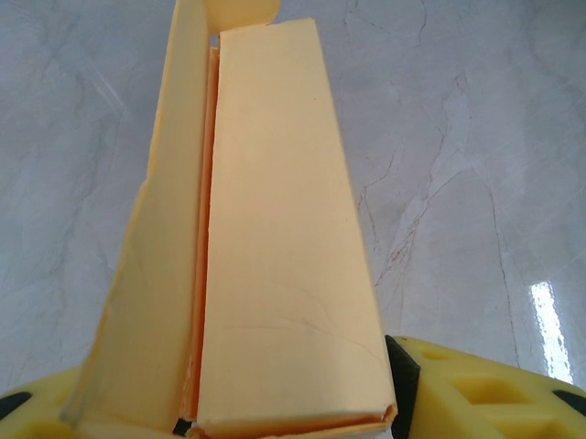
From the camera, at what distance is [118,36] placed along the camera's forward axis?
1.325 feet

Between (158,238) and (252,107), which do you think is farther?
(252,107)

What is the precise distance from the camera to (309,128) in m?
0.107

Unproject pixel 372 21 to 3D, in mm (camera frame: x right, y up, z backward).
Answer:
(74, 175, -312)

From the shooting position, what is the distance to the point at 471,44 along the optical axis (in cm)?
26.9

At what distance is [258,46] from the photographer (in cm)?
13.2

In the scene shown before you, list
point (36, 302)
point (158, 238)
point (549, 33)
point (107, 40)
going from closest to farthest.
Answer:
point (158, 238), point (36, 302), point (549, 33), point (107, 40)

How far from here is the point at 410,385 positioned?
7.4 cm

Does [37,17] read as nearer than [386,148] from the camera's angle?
No

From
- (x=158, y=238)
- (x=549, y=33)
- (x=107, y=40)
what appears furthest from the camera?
(x=107, y=40)

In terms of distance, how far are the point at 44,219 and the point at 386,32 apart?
310 mm

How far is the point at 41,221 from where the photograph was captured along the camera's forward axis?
10.43 inches

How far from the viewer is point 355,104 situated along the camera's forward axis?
260mm

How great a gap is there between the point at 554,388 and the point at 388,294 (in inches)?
4.65

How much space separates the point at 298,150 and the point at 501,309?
13.1cm

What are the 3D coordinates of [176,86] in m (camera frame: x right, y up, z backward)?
(-0.029, 0.036, -0.095)

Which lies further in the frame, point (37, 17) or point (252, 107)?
point (37, 17)

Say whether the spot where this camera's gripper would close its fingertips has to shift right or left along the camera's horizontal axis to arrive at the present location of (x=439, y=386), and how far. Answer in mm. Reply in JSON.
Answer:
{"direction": "right", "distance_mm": 27}

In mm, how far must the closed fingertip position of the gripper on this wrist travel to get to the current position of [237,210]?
40

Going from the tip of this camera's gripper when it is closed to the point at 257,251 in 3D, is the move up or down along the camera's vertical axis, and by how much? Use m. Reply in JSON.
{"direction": "up", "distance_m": 0.028}

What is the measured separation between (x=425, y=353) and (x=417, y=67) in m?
0.248

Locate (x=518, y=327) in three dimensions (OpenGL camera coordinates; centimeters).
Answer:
(10.4, -4.8, -16.1)

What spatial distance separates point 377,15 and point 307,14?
0.068 metres

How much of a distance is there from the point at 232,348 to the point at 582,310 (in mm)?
167

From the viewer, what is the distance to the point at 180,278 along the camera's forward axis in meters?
0.076

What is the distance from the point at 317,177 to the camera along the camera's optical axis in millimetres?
97

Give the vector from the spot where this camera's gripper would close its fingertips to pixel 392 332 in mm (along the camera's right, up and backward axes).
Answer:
(49, -18, -78)
